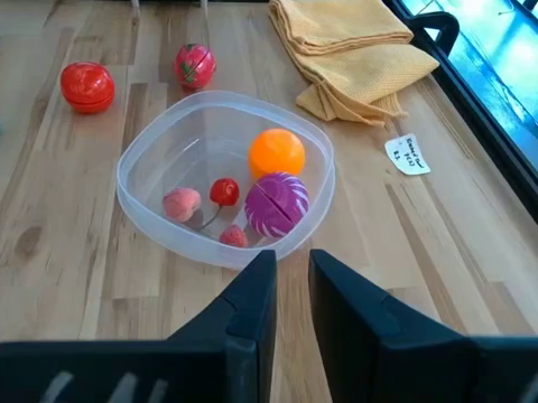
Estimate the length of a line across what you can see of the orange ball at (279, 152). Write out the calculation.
Physical size ≈ 5.2 cm
Endpoints: (249, 155), (304, 150)
Size in pixels = √((304 - 249)² + (155 - 150)²) = 55 px
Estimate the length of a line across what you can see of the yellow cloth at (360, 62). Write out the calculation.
Physical size ≈ 19.6 cm
Endpoints: (295, 62), (436, 62)
Size in pixels = 436 - 295 = 141 px
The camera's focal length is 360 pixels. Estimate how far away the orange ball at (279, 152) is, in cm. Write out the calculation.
Depth = focal length × physical size / size in pixels = 360 × 5.2 / 55 = 34.0 cm
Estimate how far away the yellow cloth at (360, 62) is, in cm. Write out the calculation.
Depth = focal length × physical size / size in pixels = 360 × 19.6 / 141 = 50.0 cm
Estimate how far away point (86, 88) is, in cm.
38.5
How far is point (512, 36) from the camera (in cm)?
298.2
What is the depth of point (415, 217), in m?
0.36
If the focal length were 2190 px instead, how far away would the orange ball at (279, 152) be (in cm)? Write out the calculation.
Depth = focal length × physical size / size in pixels = 2190 × 5.2 / 55 = 207.1 cm
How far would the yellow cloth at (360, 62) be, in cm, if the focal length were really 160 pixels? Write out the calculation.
Depth = focal length × physical size / size in pixels = 160 × 19.6 / 141 = 22.2 cm
